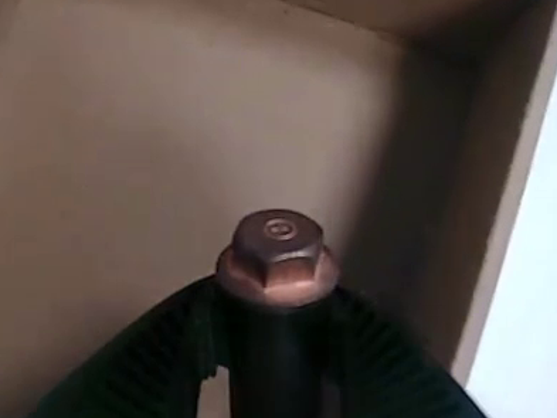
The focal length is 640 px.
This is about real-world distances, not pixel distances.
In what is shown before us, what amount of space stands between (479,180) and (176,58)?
98 mm

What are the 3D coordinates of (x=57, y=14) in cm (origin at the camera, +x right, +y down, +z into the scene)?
(-6.7, -5.9, 19.7)

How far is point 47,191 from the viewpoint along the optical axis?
0.600ft

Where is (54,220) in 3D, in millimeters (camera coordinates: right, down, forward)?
(-62, 3, 181)

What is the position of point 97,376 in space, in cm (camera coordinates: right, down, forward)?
(-2.9, 2.6, 10.2)

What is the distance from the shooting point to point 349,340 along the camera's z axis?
0.369 feet

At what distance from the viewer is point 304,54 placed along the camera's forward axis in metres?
0.192

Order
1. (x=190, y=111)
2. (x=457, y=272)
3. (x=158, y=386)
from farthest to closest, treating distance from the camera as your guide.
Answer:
(x=190, y=111) > (x=457, y=272) > (x=158, y=386)

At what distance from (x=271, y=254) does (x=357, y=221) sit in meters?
0.074

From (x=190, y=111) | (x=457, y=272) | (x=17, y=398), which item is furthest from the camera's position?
(x=190, y=111)

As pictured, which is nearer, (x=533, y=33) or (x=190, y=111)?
(x=533, y=33)

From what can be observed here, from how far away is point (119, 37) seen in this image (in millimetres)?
195

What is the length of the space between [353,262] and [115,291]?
0.065 metres

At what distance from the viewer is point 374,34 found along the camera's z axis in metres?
0.193

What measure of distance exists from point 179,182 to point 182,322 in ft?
0.237

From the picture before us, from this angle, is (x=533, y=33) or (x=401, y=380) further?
(x=533, y=33)

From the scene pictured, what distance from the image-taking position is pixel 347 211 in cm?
17.9

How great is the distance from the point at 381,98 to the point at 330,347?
0.299 ft

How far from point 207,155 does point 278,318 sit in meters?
0.084

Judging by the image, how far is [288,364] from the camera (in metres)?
0.117

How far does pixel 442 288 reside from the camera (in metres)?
0.143

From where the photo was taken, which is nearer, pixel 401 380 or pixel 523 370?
pixel 401 380

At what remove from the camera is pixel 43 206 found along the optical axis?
0.182 m
